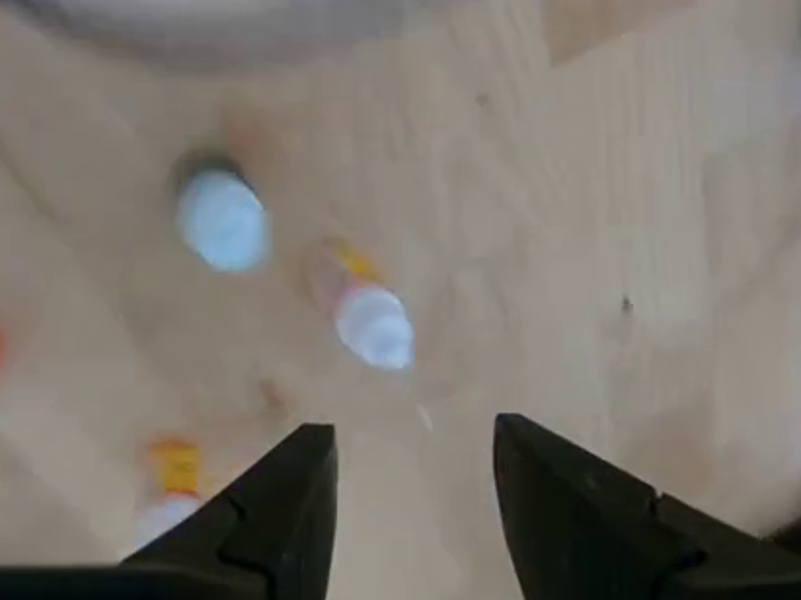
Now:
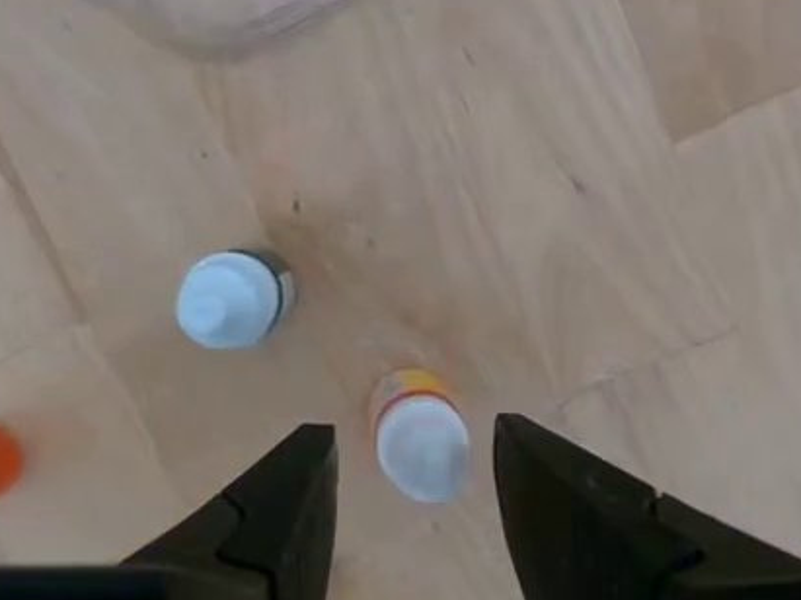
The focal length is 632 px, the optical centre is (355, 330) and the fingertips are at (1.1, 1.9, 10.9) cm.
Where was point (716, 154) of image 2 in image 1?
[582, 75]
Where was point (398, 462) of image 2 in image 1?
[362, 342]
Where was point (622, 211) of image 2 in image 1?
[511, 119]
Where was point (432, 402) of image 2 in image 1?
[381, 294]
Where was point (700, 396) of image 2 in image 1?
[546, 262]
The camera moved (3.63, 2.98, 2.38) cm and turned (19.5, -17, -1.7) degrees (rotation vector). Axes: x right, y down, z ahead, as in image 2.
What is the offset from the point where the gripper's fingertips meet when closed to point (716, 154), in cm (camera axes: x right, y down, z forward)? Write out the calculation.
Same point in image 1: (582, 75)
Lens distortion: small
With the camera's turn undone = (582, 75) rotated by (-19.5, 17, 1.7) degrees = (803, 293)
Shift in y = 293 - 154 = 139 px
Pixels from centre = 293 - 330 = -37 px
Depth = (focal length * move down - pixels from centre * move ahead) / shift = (632 * 2.98 - (-37) * 2.38) / 139 = (1883.36 - (-88.06)) / 139 = 1971.42 / 139 = 14.2 cm
Right of the camera = (x - centre x) * depth / focal length = (716 - 355) * 14.2 / 632 = 8.1 cm
Down from the camera = (y - centre y) * depth / focal length = (154 - 330) * 14.2 / 632 = -4.0 cm
Offset = (right, down, depth) - fingertips = (8.1, -4.0, 14.2) - (1.1, 1.9, 10.9) = (7.0, -5.9, 3.3) cm
Would the fingertips close on that exact spot? no
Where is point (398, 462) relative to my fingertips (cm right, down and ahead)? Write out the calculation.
Same point in image 1: (362, 342)
Lens distortion: small
With the camera's turn undone = (362, 342) rotated by (-19.5, 17, 1.7) degrees = (561, 579)
Shift in x = 561 - 398 = 163 px
Pixels from centre = 561 - 355 = 206 px
Depth = (focal length * move right - pixels from centre * move ahead) / shift = (632 * 3.63 - 206 * 2.38) / 163 = (2294.16 - 490.28) / 163 = 1803.88 / 163 = 11.1 cm
Right of the camera = (x - centre x) * depth / focal length = (398 - 355) * 11.1 / 632 = 0.8 cm
Down from the camera = (y - centre y) * depth / focal length = (462 - 330) * 11.1 / 632 = 2.3 cm
Offset = (right, down, depth) - fingertips = (0.8, 2.3, 11.1) - (1.1, 1.9, 10.9) = (-0.3, 0.4, 0.2) cm
Would the fingertips close on that exact spot? yes
